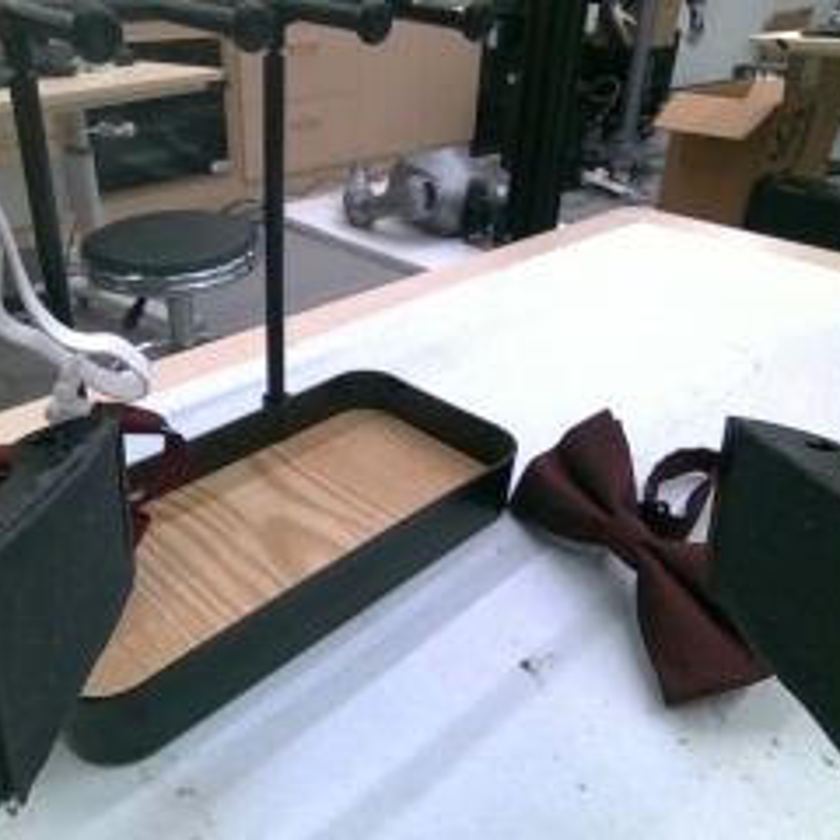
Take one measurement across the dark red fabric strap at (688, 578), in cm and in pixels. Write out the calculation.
Physical span ≈ 11.1 cm
Endpoints: (572, 433), (764, 673)
Span in pixels = √((764 - 572)² + (673 - 433)²) = 307 px
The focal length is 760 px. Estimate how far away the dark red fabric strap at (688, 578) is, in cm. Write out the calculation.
Depth = focal length · physical span / span in pixels = 760 · 11.1 / 307 = 27.5 cm
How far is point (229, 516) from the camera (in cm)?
30.1
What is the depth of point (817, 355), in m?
0.453
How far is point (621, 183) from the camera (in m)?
3.376
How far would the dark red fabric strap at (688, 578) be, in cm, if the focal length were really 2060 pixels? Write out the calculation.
Depth = focal length · physical span / span in pixels = 2060 · 11.1 / 307 = 74.5 cm
